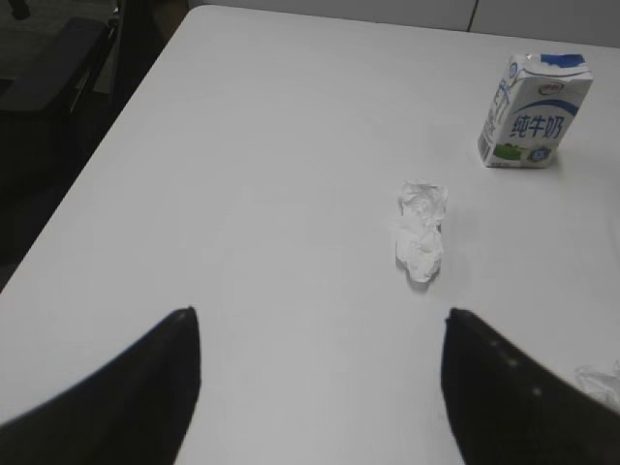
Jaw opening for the milk carton seen at (x=541, y=92)? No need to be exact. Tell me briefly.
Answer: 7 centimeters wide.
Jaw opening for the tissue seen at (x=422, y=201)? No need to be exact. Tell me briefly.
Answer: 4 centimeters wide.
How far from the camera would you say the tissue seen at (x=422, y=201) is? No need to be exact. Answer in a sentence.
Answer: It's about 42 centimeters away.
